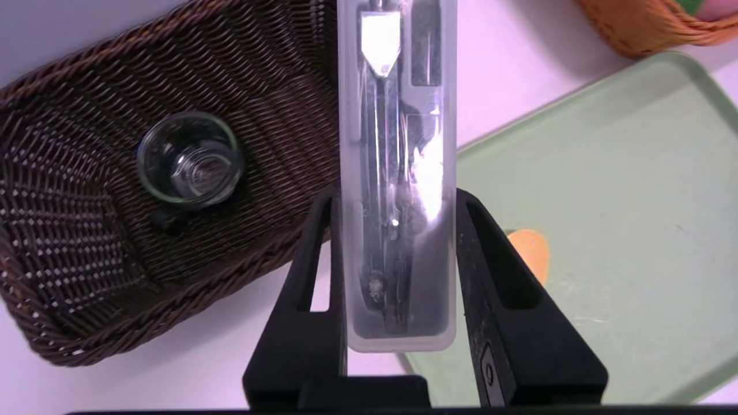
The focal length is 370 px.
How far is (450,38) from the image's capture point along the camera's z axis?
14.2 centimetres

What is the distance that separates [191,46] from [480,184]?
0.877 feet

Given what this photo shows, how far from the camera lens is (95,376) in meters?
0.31

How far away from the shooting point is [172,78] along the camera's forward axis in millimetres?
298

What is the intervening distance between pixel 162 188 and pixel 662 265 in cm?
42.4

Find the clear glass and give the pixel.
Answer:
(191, 160)

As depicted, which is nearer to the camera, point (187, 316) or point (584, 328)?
point (187, 316)

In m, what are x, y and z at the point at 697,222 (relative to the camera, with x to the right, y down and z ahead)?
(0.296, 0.011, 0.331)

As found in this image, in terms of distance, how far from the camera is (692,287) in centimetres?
31.7

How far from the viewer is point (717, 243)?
0.33 metres

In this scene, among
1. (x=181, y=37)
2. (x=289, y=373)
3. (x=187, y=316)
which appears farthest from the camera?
(x=181, y=37)

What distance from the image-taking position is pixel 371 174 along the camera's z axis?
14.6 centimetres

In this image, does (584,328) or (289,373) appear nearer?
(289,373)

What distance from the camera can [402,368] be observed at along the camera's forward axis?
0.30m

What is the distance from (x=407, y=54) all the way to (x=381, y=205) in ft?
0.19

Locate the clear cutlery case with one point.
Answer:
(398, 173)

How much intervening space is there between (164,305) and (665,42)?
43.5 centimetres

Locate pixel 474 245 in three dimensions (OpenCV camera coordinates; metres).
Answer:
(0.036, 0.012, 0.125)

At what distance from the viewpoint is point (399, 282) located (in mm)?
151
